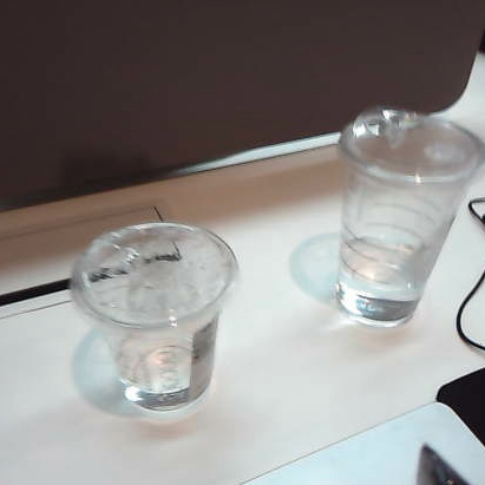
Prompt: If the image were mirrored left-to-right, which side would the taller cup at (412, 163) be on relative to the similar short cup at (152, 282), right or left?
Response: left

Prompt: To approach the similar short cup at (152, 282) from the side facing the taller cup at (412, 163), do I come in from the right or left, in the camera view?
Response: right

